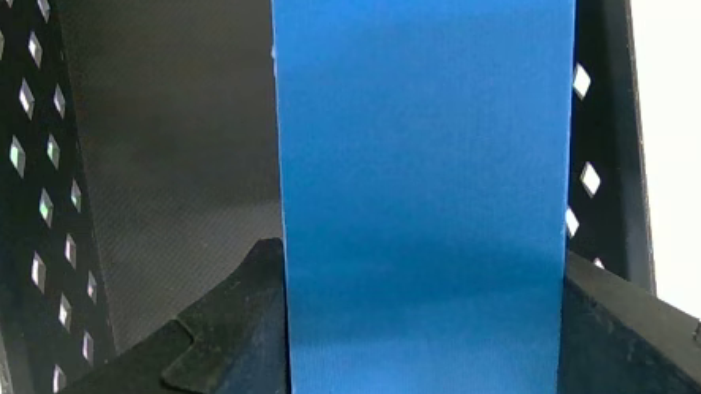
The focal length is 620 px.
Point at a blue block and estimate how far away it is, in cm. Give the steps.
Position in the image: (424, 35)
Opposite edges: (284, 202), (565, 198)
Apparent size = √((565 − 284)² + (202 − 198)²) = 281 px
Actual size ≈ 3.9 cm
Depth = focal length × actual size ÷ apparent size = 620 × 3.9 ÷ 281 = 8.6 cm
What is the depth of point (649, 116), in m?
0.205
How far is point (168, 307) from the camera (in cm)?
17.6
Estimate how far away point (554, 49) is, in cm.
8.2
